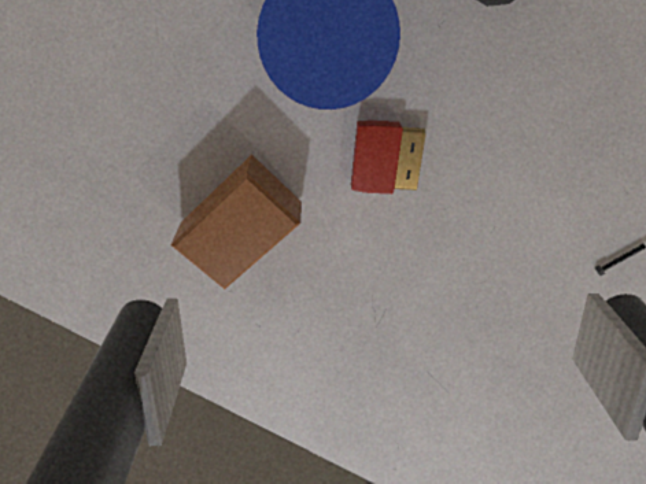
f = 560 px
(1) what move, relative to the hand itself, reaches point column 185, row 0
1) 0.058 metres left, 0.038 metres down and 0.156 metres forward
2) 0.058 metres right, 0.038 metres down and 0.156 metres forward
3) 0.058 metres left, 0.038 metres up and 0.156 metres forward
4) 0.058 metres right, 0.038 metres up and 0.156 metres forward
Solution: 3
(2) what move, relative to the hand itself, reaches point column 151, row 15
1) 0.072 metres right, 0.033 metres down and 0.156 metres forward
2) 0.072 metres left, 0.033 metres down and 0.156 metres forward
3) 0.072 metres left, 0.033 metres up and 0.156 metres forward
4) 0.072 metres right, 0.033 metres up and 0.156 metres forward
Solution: 3
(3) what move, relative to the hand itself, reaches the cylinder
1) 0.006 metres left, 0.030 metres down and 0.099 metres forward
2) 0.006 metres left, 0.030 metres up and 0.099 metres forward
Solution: 2
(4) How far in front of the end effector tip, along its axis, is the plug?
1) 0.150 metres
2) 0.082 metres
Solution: 1
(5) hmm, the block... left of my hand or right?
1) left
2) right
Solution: 1
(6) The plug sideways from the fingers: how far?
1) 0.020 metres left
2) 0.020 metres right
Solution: 2
